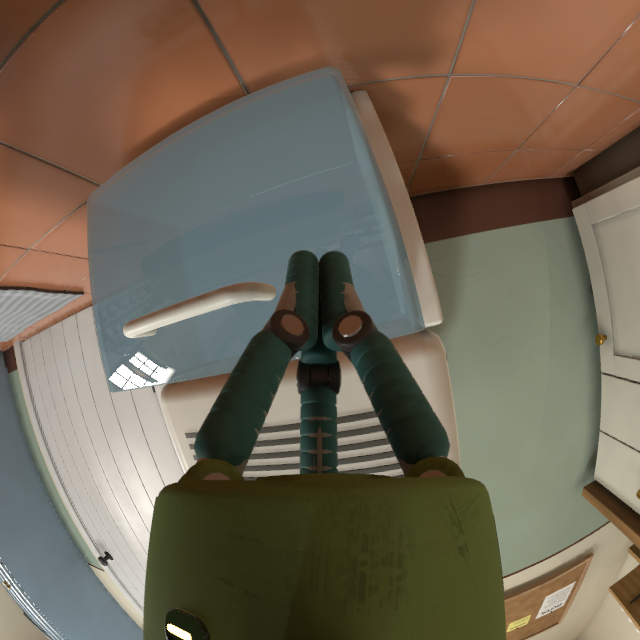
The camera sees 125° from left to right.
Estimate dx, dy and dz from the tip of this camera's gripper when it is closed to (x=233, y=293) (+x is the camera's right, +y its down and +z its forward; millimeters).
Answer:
(-43, 4, 13)

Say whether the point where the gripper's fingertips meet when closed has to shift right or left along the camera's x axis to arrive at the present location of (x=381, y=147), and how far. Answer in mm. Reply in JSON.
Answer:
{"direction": "right", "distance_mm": 55}

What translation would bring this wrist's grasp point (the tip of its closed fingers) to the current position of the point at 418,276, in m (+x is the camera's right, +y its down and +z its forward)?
(0.080, -0.018, 0.098)

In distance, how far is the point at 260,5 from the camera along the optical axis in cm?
11.1

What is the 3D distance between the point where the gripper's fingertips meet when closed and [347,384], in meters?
0.138

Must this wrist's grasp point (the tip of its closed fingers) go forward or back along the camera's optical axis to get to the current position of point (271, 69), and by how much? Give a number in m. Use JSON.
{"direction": "forward", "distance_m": 0.051}

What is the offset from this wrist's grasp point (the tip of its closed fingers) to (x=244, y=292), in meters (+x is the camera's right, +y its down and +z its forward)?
(-0.037, 0.003, 0.015)

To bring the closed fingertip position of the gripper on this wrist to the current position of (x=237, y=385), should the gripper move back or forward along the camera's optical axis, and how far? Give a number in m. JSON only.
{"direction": "back", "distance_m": 0.059}

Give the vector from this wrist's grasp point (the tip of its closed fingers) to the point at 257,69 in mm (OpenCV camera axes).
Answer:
(-51, -190, 47)

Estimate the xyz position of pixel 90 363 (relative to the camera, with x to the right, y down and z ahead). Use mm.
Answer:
(-707, 134, 704)

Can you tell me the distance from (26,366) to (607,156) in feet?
6.491

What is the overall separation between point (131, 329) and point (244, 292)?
0.084 m

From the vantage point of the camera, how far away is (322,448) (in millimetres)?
95

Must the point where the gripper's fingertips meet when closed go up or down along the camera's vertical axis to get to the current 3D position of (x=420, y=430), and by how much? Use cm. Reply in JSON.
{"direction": "down", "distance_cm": 4.2}

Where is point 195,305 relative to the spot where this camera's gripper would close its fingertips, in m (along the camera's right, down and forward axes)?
(-0.065, 0.009, 0.017)

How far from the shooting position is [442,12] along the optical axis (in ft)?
0.407

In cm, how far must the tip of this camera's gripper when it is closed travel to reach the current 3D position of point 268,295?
4.4

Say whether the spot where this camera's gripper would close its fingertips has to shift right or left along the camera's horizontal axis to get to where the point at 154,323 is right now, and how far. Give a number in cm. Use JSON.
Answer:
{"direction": "left", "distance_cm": 9.7}

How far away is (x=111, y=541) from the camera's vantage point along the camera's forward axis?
0.749m
